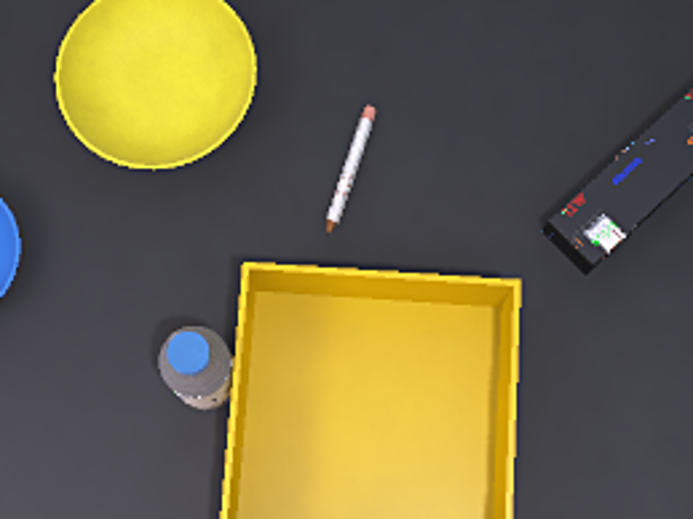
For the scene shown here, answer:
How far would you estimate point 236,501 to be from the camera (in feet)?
3.271

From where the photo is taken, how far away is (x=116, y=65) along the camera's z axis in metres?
1.091

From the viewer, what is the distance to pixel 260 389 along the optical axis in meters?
1.030

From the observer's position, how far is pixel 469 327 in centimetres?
104.2

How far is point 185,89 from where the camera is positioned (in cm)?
108.7

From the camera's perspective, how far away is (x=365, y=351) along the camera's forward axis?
3.404 ft

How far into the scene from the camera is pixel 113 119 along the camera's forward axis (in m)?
1.079

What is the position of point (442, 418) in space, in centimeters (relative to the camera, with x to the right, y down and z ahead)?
(7.4, 12.4, 102.5)

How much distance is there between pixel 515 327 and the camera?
0.960 metres

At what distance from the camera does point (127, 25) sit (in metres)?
1.088
